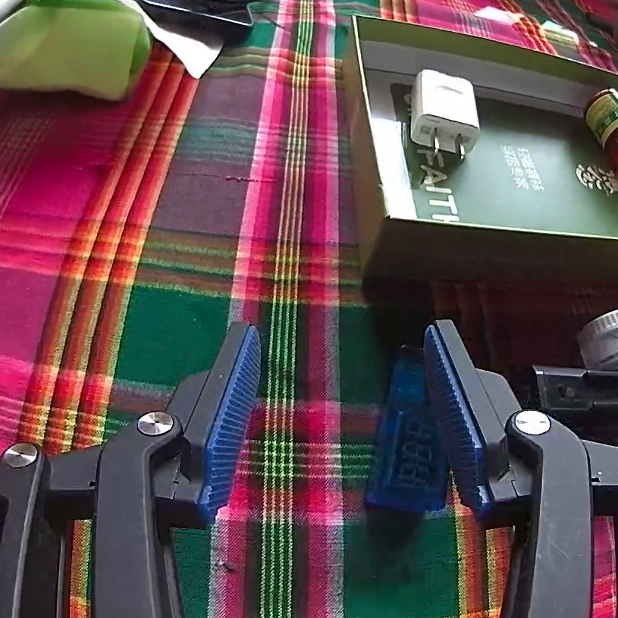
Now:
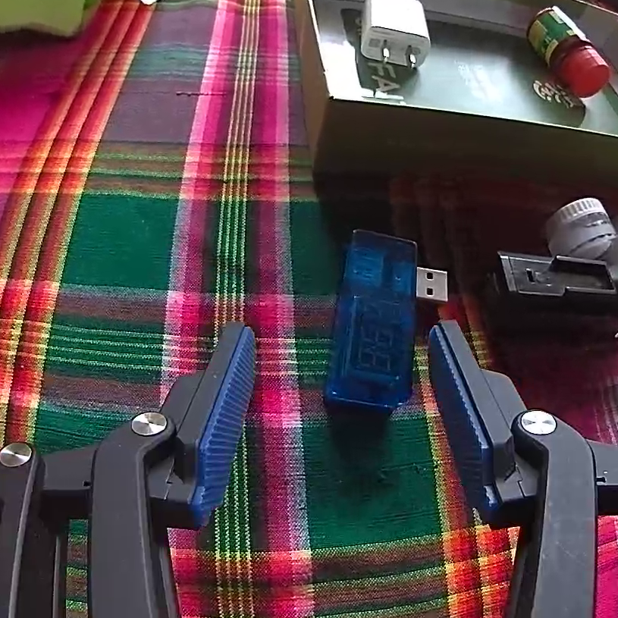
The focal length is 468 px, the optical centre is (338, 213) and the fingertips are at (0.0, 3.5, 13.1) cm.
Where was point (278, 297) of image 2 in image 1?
[326, 403]
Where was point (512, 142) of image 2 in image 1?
[555, 252]
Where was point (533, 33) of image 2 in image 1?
[590, 115]
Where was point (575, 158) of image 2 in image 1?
[613, 259]
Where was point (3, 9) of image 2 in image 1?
[46, 69]
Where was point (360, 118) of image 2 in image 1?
[412, 230]
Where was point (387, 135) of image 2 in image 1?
[435, 244]
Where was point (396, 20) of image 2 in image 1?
[447, 109]
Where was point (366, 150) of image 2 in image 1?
[415, 256]
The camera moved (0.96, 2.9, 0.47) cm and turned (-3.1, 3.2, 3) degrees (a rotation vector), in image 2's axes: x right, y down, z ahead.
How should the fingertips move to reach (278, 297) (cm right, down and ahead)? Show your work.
In image 1: (326, 403)
Lens distortion: too large to triangulate
Depth ≈ 14.2 cm
Right of the camera = (x - centre x) × depth / focal length = (278 - 338) × 14.2 / 468 = -1.8 cm
Down from the camera = (y - centre y) × depth / focal length = (297 - 213) × 14.2 / 468 = 2.5 cm
Offset = (right, down, depth) - fingertips = (-1.8, 2.5, 14.2) - (0.0, 3.5, 13.1) = (-1.8, -1.0, 1.1) cm
Between the fingers? maybe
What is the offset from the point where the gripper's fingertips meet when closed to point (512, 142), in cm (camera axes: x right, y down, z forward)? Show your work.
In image 1: (555, 252)
Lens distortion: too large to triangulate
Depth ≈ 16.9 cm
Right of the camera ≈ 6.7 cm
Down from the camera ≈ -2.7 cm
Offset = (right, down, depth) - fingertips = (6.7, -2.7, 16.9) - (0.0, 3.5, 13.1) = (6.7, -6.2, 3.8) cm
Between the fingers? no
